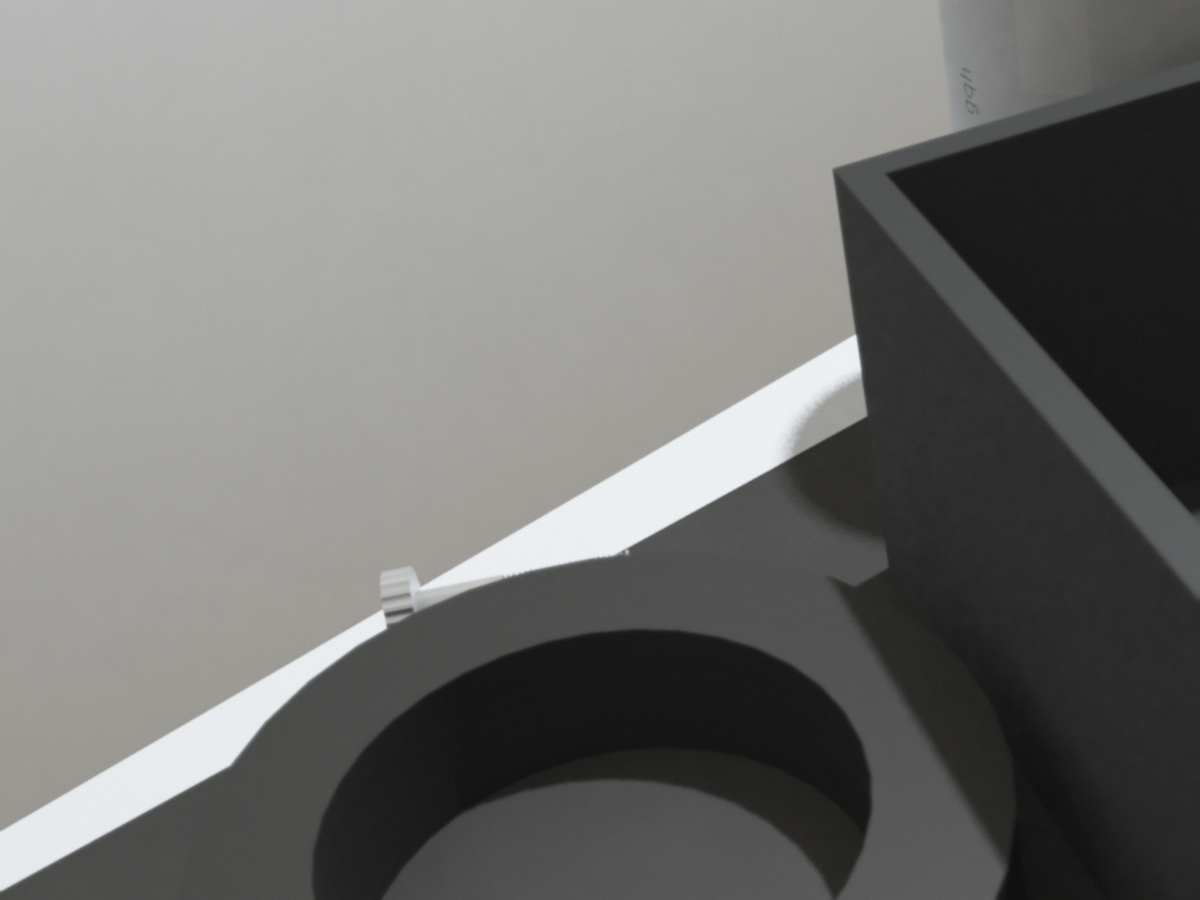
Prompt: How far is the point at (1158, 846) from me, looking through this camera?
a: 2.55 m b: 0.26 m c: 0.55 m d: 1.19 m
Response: b

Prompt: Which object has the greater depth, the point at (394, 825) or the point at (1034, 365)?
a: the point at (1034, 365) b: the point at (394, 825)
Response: b

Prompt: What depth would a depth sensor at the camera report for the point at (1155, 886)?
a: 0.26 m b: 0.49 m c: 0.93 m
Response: a

